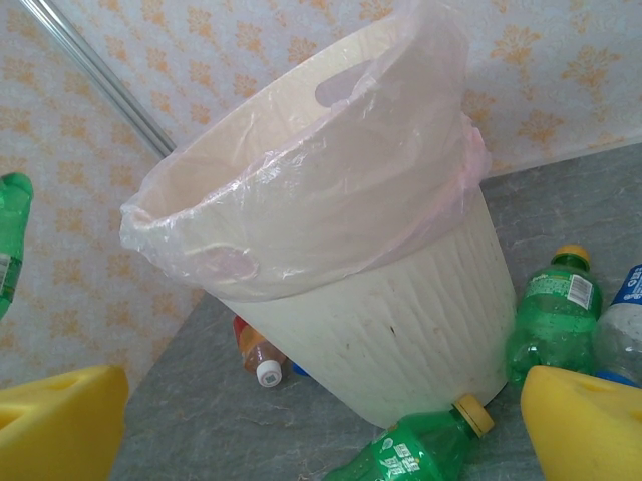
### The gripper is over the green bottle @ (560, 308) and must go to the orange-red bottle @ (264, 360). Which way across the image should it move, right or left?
Left.

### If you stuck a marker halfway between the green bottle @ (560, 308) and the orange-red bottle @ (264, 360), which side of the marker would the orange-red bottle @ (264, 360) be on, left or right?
Left.

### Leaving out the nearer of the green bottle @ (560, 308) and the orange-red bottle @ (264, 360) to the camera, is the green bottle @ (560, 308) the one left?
No.

